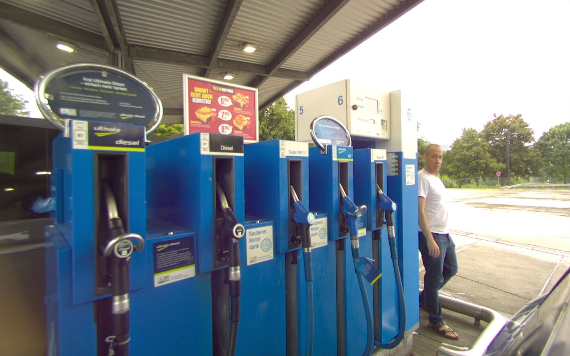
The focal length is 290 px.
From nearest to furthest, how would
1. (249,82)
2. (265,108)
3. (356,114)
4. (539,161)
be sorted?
1. (249,82)
2. (265,108)
3. (356,114)
4. (539,161)

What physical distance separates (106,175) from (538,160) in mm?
62269

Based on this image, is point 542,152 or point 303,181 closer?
point 303,181

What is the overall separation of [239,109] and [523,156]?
6129 cm

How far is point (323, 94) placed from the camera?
2018 mm

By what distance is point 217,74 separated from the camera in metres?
1.31

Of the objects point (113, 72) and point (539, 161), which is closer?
point (113, 72)

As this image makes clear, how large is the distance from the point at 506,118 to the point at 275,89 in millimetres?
61430

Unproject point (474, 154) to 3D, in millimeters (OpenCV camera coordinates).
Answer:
(31768, -3152, 48377)

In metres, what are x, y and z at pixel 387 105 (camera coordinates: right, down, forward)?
(0.76, -0.47, 2.09)

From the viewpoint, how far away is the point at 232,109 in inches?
60.3

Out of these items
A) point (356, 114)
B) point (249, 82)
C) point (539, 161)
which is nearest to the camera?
point (249, 82)

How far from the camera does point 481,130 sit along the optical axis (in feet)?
164

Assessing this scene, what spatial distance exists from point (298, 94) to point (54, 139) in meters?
1.70

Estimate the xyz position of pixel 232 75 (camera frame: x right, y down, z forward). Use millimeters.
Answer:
(-257, -504, 1561)

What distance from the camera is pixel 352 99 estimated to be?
184 cm

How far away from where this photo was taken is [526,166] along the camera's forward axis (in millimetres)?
47636

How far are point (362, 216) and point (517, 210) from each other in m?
7.71

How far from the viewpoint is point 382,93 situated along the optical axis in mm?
2057

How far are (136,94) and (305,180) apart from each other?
1174mm

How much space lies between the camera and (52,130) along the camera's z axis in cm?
196

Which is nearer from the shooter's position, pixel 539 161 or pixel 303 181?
pixel 303 181

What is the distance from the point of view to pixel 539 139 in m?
48.2
